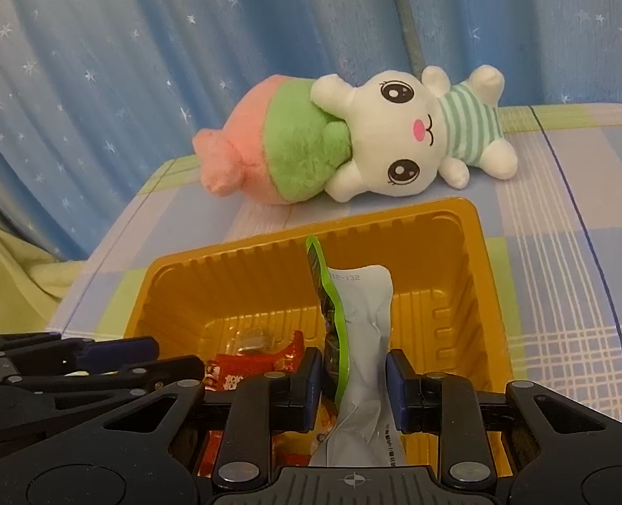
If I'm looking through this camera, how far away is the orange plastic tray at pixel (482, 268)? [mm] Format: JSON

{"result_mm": 211}

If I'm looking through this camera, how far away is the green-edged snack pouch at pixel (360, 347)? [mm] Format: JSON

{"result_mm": 132}

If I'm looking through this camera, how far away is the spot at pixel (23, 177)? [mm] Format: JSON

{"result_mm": 917}

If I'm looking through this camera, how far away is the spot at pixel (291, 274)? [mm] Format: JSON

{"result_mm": 307}

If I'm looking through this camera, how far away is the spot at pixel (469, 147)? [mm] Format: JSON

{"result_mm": 348}

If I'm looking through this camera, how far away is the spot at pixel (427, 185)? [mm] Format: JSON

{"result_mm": 371}

